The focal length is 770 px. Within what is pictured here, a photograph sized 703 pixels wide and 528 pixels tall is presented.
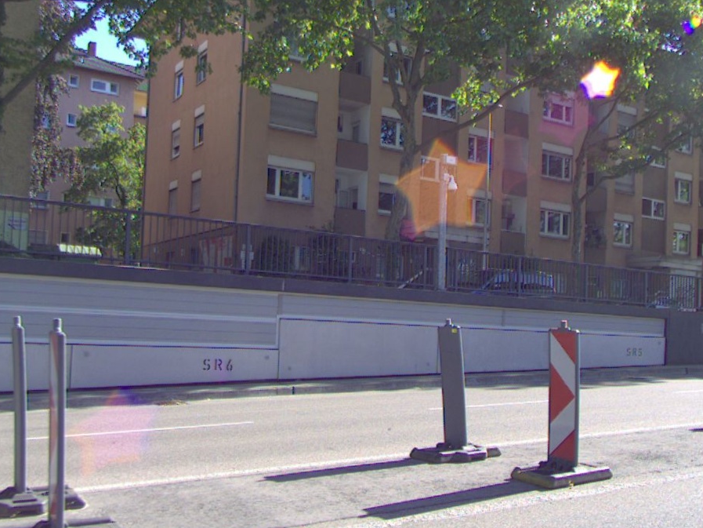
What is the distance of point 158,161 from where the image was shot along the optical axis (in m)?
38.1

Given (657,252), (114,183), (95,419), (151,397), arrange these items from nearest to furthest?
(95,419), (151,397), (657,252), (114,183)

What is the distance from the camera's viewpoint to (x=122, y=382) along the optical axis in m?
13.4

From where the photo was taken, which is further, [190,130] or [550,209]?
[550,209]

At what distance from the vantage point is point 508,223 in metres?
38.1

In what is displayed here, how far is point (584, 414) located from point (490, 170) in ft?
89.7

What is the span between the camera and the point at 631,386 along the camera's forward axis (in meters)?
14.8

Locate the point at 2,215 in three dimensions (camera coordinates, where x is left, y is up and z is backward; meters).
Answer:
(11.53, 1.53, -25.01)

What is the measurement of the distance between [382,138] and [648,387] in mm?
20733

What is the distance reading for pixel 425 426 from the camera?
903 cm

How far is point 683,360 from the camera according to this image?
21232mm

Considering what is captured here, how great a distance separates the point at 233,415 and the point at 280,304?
16.8 ft

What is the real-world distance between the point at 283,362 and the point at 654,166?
3430cm

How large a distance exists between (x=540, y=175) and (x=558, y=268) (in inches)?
180

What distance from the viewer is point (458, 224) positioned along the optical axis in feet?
108

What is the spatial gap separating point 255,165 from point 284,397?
18.6m

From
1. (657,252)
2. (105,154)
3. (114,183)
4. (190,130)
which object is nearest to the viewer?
(190,130)

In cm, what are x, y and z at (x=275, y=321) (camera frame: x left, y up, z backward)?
(152, -109, -1510)

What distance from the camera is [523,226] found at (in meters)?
37.8

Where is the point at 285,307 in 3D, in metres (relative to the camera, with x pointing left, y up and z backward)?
(1.32, -0.83, -15.25)

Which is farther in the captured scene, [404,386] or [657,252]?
[657,252]

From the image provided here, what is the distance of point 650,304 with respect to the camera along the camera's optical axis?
70.0 feet
